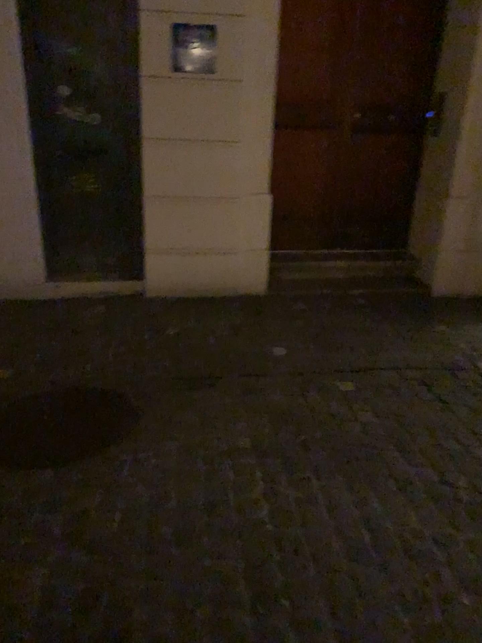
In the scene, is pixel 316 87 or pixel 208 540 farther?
pixel 316 87

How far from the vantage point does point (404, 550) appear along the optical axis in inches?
68.8

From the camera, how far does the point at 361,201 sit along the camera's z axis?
462 cm

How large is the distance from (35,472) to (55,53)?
277 centimetres

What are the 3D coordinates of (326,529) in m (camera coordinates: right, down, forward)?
(0.29, 0.73, 1.82)

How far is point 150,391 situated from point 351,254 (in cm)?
262

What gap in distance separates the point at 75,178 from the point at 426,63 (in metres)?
2.86

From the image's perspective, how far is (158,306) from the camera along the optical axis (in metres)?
3.81

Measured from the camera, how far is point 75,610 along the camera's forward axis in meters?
1.50

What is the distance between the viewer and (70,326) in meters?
3.45

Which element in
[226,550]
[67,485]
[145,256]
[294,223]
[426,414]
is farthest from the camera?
[294,223]

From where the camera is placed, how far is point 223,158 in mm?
3709

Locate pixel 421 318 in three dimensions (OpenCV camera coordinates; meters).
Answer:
(1.32, 0.03, 3.88)

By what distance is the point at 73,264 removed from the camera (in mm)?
4039

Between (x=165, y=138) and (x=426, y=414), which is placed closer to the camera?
(x=426, y=414)

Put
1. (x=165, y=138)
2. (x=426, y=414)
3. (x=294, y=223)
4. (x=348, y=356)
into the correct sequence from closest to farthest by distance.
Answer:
(x=426, y=414), (x=348, y=356), (x=165, y=138), (x=294, y=223)

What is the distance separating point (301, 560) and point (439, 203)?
330 centimetres

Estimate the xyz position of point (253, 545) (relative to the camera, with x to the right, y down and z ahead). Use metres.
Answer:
(0.04, 0.75, 1.74)

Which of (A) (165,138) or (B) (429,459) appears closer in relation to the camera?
(B) (429,459)

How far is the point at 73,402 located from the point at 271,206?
2.51m

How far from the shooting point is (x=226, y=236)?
3918 mm

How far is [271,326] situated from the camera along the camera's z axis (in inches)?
141

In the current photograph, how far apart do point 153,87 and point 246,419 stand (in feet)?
7.34
